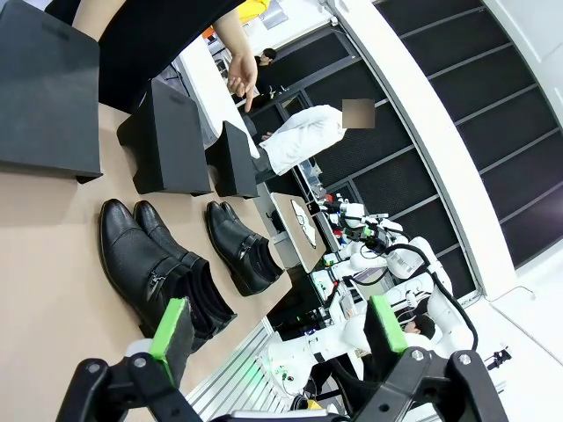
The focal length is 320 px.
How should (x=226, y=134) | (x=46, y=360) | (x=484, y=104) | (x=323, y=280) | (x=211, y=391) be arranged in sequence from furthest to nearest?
(x=484, y=104)
(x=323, y=280)
(x=226, y=134)
(x=211, y=391)
(x=46, y=360)

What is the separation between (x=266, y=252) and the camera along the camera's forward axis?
88.7cm

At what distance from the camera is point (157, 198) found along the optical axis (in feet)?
2.135

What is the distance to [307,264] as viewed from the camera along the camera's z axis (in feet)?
6.991

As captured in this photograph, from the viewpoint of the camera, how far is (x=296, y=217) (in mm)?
2438

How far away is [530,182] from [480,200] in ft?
2.790

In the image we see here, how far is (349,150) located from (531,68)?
118.27 inches

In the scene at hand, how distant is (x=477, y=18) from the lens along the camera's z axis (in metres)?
3.371

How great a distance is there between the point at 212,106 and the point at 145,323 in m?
1.200

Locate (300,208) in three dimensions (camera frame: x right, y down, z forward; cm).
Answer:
(16.8, -6.1, 278.9)

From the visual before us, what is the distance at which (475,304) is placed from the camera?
348.8 centimetres

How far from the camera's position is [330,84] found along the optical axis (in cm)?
416.0

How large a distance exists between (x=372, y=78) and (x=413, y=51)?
2.343 ft

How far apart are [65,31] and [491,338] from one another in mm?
3850

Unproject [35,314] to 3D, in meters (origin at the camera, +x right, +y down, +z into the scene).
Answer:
(-0.288, 0.116, 0.282)

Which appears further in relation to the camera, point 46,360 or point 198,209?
point 198,209

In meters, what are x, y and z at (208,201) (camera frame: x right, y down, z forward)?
(-0.207, -0.040, 0.889)

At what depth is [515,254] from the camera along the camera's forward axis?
11.177 ft

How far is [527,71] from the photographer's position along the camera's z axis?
319.6cm

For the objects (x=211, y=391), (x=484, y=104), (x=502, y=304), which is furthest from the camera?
(x=484, y=104)

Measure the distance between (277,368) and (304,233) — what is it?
60.10 inches

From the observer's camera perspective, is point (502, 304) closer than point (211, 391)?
No
